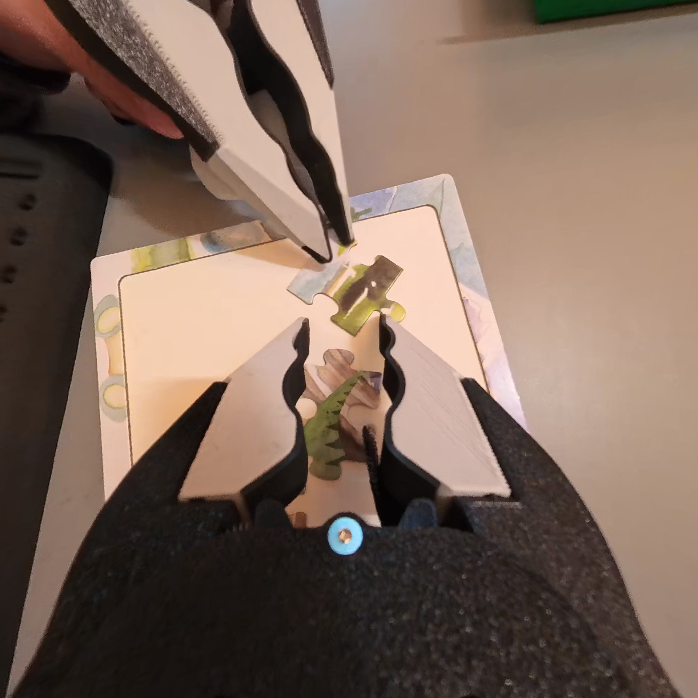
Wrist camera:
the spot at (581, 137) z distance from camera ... 16.2 cm
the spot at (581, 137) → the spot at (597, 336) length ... 11.2 cm
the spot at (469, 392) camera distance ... 8.8 cm
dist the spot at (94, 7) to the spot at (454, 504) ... 15.6 cm
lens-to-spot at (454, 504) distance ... 6.2 cm
